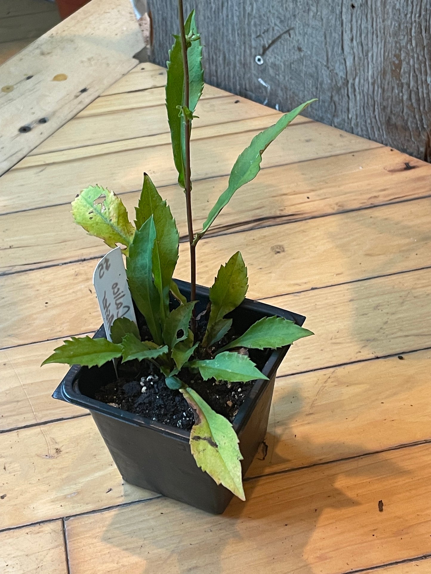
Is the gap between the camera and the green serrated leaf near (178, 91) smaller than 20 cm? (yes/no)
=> no
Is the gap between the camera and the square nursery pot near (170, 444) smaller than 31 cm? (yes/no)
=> no
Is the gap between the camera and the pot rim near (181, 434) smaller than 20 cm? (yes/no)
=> no
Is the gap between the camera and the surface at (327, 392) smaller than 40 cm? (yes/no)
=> no
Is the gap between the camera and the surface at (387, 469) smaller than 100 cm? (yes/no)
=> yes
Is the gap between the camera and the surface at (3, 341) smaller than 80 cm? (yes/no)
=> yes
